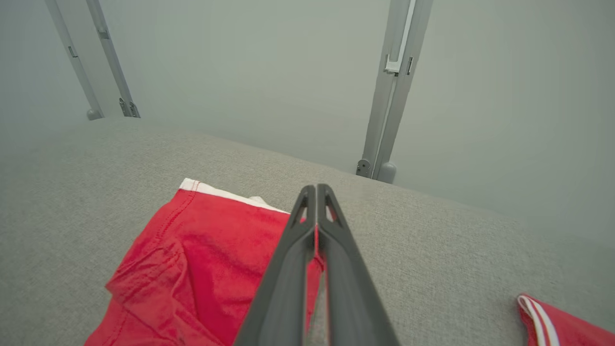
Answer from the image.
the camera and point x=517, y=225 less than 20 centimetres apart? Reply YES or NO.
Answer:
NO
distance camera point x=453, y=193
Answer:
61.2 centimetres
Determine whether point x=109, y=176 is positioned at a distance of less than 20 centimetres from the camera. Reply YES or NO.
Answer:
NO
camera to point x=429, y=278 distance pls
Answer:
23.2 centimetres
What distance separates point x=412, y=134 from the camera?
Answer:
58.7 centimetres
Estimate how far point x=517, y=225 lies from point x=453, y=193 in the physical scene.
Answer:
30.9 centimetres
what is distance of point x=348, y=69 to the camera
Answer:
56.6 centimetres
how far away is point x=564, y=220 from the camera in this shot
Answer:
52.0 centimetres
